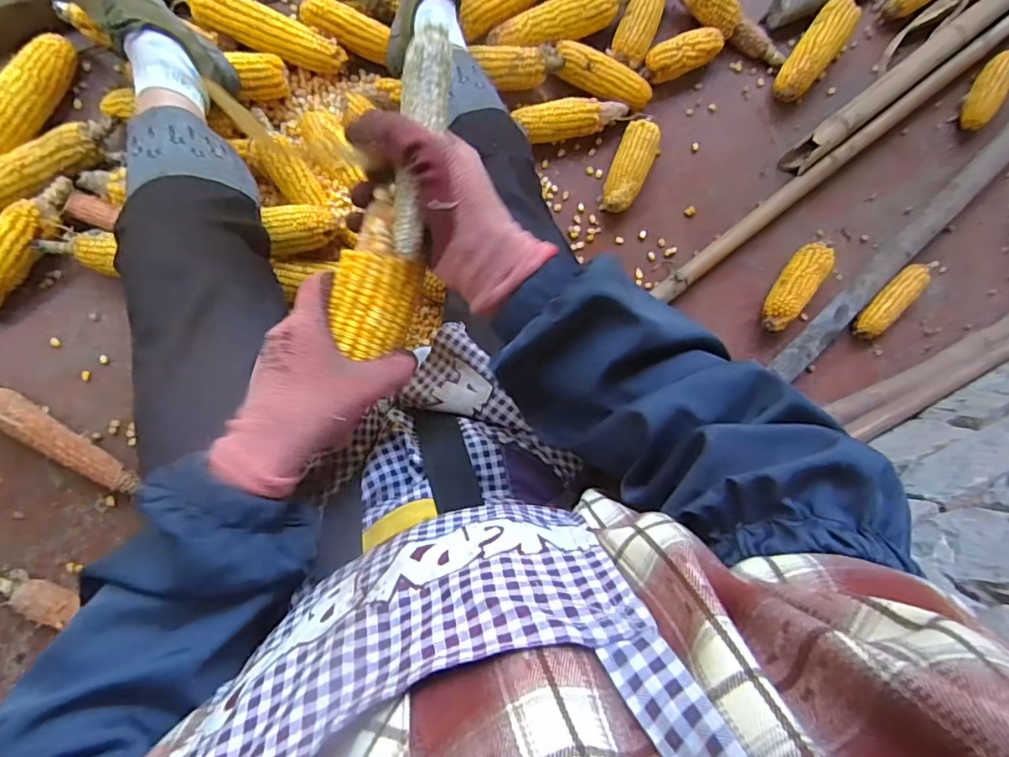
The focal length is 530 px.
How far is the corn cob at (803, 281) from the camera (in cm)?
83.8
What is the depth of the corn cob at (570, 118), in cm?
81.1
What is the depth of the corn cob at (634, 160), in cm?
82.6
